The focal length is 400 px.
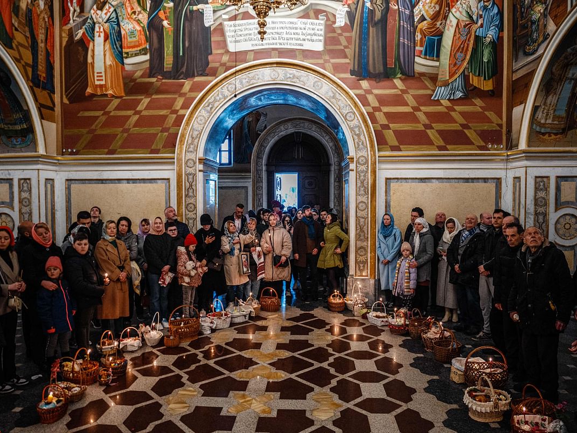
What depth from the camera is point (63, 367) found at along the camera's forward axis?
14.0 ft

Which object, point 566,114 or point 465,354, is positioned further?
point 566,114

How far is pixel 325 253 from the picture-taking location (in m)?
8.00

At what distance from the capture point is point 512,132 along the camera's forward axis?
305 inches

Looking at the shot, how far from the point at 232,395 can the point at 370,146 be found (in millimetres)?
5554

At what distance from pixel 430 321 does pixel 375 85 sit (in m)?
4.85

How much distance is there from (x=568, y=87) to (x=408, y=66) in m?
2.81

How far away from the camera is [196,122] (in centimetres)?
834

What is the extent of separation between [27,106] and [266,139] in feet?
24.7

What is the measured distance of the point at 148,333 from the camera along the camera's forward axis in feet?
18.0

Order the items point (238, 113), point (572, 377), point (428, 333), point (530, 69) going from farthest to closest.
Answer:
point (238, 113), point (530, 69), point (428, 333), point (572, 377)

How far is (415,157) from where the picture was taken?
314 inches

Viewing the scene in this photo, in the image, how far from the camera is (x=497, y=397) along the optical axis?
365 centimetres

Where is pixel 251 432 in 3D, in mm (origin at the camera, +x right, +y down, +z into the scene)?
(-326, 1885, 3481)

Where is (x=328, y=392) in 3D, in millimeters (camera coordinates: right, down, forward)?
(423, 1860, 4203)

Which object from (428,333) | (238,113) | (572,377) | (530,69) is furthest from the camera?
(238,113)

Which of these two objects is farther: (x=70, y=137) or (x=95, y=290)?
(x=70, y=137)

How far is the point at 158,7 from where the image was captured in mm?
8268

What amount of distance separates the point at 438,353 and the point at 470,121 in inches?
195

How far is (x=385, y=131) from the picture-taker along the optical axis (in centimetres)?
807

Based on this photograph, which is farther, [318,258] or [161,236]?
[318,258]

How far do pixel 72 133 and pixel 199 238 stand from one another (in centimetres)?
405

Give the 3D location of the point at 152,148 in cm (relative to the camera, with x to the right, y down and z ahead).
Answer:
(-283, -143, 831)
